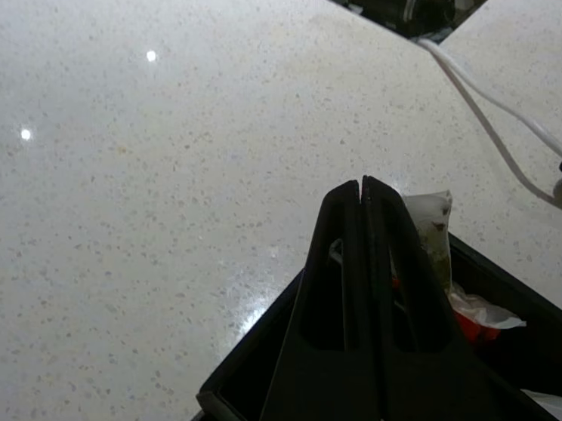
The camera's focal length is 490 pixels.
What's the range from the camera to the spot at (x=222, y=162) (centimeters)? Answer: ~35.5 cm
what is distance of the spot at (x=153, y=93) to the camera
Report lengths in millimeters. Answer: ~396 mm
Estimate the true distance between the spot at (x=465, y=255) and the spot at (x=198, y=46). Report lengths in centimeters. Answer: ~31.3 cm
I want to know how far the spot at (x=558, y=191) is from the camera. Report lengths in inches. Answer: ~13.4 in
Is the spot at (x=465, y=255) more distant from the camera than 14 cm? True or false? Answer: true
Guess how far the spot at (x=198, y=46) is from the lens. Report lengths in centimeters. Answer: ~42.8 cm
